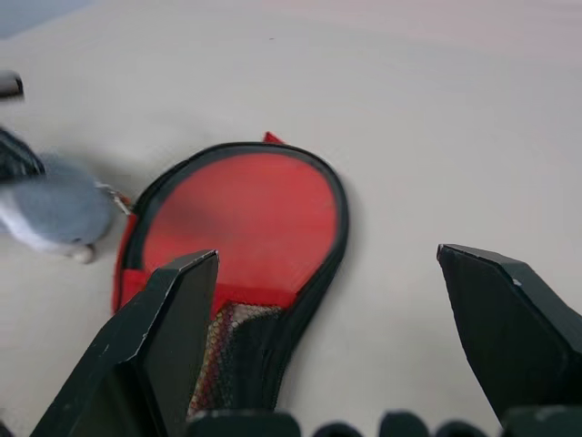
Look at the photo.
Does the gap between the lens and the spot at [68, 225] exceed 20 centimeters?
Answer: Yes
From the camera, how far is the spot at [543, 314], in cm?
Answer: 6.3 centimeters
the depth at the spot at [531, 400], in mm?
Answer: 64 millimeters
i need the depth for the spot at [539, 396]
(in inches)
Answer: 2.5 inches
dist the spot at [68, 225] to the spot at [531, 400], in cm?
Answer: 28.2 centimeters
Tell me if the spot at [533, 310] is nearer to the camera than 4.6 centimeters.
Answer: No
